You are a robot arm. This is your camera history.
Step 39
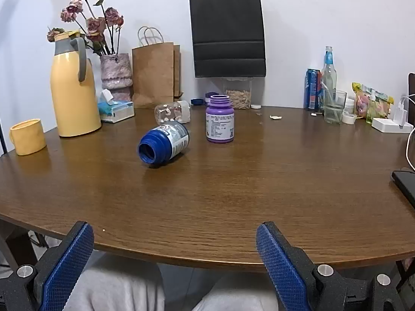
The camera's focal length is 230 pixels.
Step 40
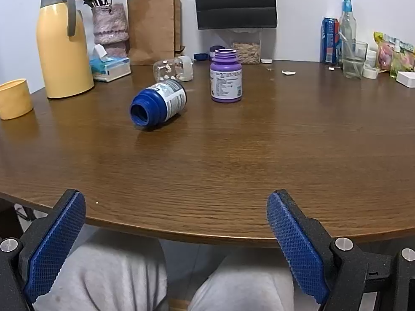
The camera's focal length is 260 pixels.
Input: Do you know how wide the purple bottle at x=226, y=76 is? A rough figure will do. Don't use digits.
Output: Sixty-one millimetres
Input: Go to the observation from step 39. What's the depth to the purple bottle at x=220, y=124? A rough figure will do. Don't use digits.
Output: Four hundred eighty-three millimetres
